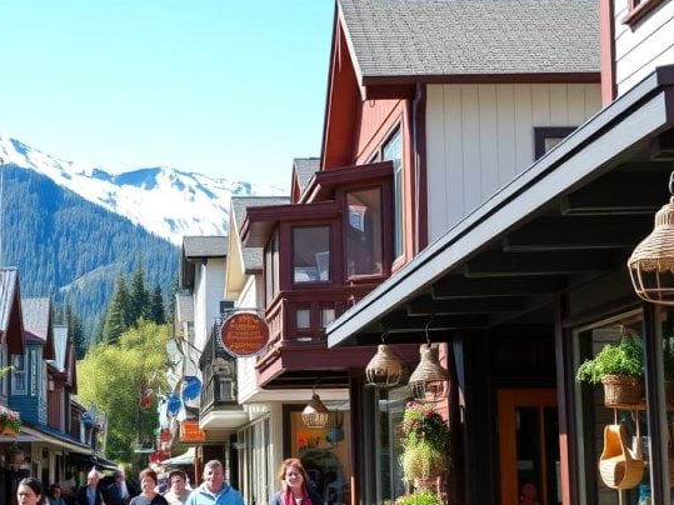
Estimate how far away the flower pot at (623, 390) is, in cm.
853.1
